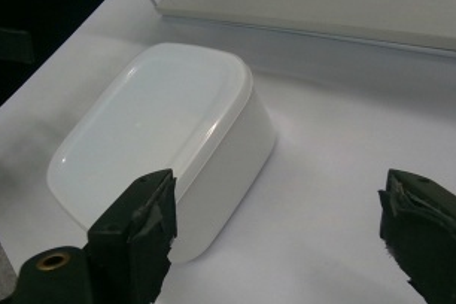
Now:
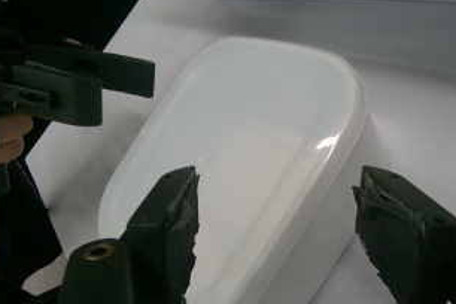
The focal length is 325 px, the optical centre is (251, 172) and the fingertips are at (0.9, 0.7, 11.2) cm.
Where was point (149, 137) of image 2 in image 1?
[96, 111]
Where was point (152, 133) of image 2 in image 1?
[99, 108]
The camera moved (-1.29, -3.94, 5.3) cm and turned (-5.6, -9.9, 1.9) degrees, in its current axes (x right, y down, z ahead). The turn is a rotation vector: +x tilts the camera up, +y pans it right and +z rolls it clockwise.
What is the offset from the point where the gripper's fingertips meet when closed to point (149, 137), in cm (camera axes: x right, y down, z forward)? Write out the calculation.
Same point in image 1: (96, 111)
Lens distortion: small
With the camera's turn undone = (96, 111) rotated by (5.6, 9.9, -1.9) degrees = (155, 87)
Shift in y = 87 - 137 = -50 px
Pixels from centre = 87 - 172 = -85 px
Depth = (focal length * move down - pixels from centre * move ahead) / shift = (325 * (-3.94) - (-85) * 5.3) / (-50) = (-1280.5 - (-450.5)) / (-50) = -830 / (-50) = 16.6 cm
Right of the camera = (x - centre x) * depth / focal length = (149 - 251) * 16.6 / 325 = -5.2 cm
Down from the camera = (y - centre y) * depth / focal length = (137 - 172) * 16.6 / 325 = -1.8 cm
Offset = (right, down, depth) - fingertips = (-5.2, -1.8, 16.6) - (0.9, 0.7, 11.2) = (-6.1, -2.5, 5.4) cm
Is that point where the fingertips would close? no
